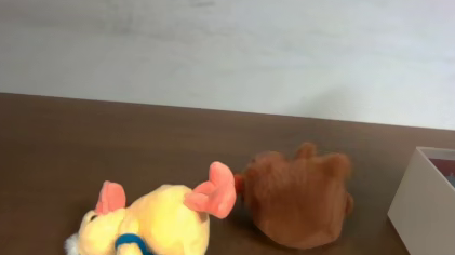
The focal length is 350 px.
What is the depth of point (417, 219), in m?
0.350
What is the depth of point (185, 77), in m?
0.606
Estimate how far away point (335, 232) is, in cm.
33.7
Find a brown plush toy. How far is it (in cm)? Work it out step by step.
Location: (292, 189)
Endpoints: (248, 209), (345, 186)
Span in pixels = sqrt((345 - 248)^2 + (209 - 186)^2) = 100 px
True span: about 9.5 cm
Depth = focal length * true span / span in pixels = 350 * 9.5 / 100 = 33.2 cm
